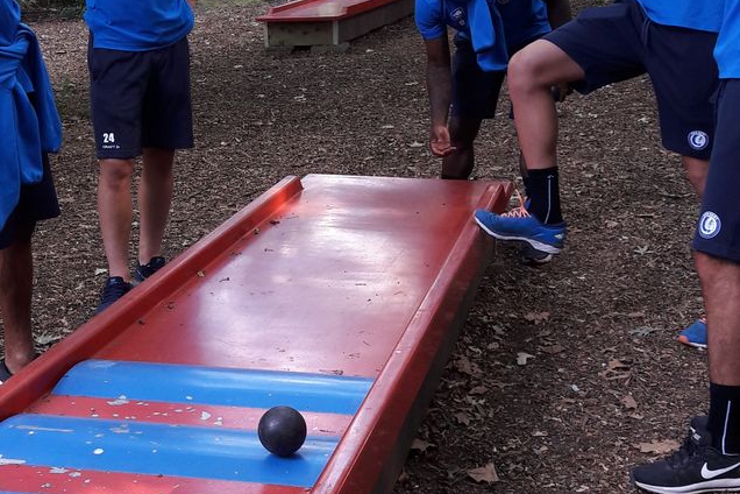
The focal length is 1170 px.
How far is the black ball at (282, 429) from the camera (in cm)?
292.6
